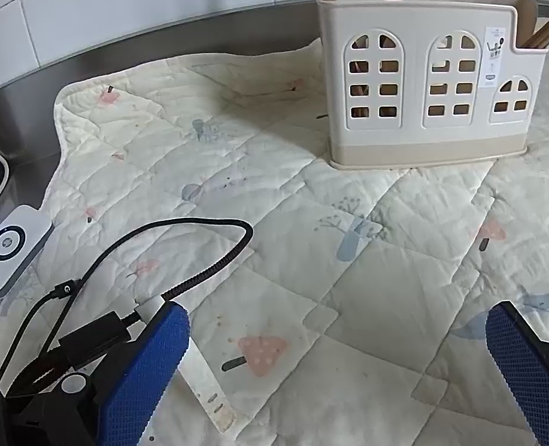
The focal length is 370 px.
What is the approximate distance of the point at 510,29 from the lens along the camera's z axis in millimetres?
204

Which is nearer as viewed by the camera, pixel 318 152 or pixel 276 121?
pixel 318 152

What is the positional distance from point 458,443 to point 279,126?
1.064 ft

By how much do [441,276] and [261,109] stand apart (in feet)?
0.920

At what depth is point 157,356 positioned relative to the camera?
0.095 m

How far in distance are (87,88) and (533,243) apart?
0.484 m

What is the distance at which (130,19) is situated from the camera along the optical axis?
37.5 centimetres

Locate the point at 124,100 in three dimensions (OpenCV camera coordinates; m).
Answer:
(-0.187, -0.143, 0.405)

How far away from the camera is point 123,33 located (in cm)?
38.6

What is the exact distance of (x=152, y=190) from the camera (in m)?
0.327

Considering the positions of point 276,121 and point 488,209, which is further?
point 276,121

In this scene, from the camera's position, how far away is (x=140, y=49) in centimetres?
38.1

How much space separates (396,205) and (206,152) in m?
0.193

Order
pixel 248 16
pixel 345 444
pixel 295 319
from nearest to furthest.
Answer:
1. pixel 345 444
2. pixel 295 319
3. pixel 248 16

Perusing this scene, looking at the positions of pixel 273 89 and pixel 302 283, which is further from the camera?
pixel 273 89

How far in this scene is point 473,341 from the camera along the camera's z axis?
6.96 inches

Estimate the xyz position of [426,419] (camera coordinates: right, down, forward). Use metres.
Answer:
(0.071, 0.100, 0.154)

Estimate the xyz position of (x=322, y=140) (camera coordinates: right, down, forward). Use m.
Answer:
(0.045, -0.078, 0.343)

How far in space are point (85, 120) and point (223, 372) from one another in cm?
37.0

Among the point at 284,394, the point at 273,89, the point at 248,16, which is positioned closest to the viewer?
the point at 284,394

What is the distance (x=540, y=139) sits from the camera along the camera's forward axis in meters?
0.294

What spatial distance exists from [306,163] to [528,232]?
193 millimetres

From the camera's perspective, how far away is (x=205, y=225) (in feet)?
0.923
